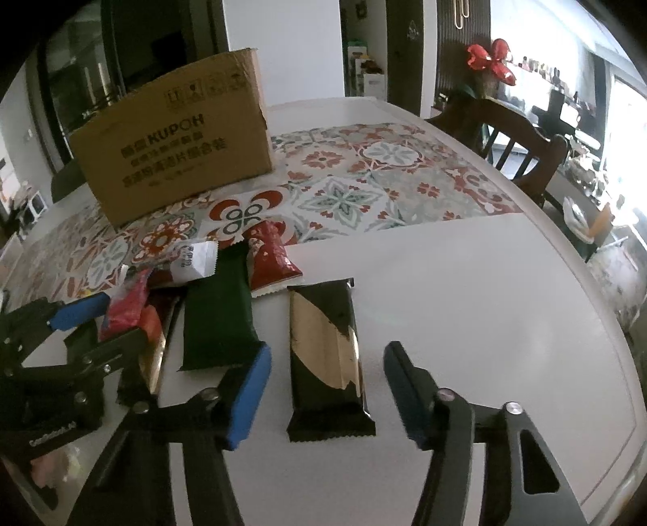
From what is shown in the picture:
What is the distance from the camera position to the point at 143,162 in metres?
0.193

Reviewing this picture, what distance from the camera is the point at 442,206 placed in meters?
0.211

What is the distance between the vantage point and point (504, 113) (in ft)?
1.131

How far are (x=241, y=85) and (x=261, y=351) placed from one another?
0.234 meters

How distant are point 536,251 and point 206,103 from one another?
343 millimetres

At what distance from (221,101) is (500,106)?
554 mm

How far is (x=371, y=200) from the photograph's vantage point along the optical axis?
0.219 meters

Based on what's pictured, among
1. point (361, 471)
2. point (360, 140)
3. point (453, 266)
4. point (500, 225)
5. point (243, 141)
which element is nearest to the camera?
point (361, 471)

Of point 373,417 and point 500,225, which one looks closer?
point 373,417

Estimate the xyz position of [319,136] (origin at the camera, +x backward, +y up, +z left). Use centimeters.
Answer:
(-34.2, 22.0, 1.3)

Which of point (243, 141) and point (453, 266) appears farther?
point (243, 141)

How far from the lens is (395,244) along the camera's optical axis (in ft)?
0.594

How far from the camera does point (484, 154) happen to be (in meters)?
0.446

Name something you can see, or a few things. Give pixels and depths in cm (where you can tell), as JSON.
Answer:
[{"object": "small red packet", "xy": [271, 255], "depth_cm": 15.6}, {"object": "white table", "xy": [485, 323], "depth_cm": 13.4}, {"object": "dark green packet", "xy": [218, 320], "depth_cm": 13.5}, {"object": "wooden chair", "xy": [521, 133]}, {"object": "black-and-gold bar", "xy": [324, 323], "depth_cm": 12.9}]

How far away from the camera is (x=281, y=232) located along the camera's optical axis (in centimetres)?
19.8

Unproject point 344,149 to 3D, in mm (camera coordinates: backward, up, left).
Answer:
(-300, 172, -22)

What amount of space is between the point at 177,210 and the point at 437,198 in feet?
0.919

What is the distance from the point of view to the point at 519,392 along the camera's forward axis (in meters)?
0.103
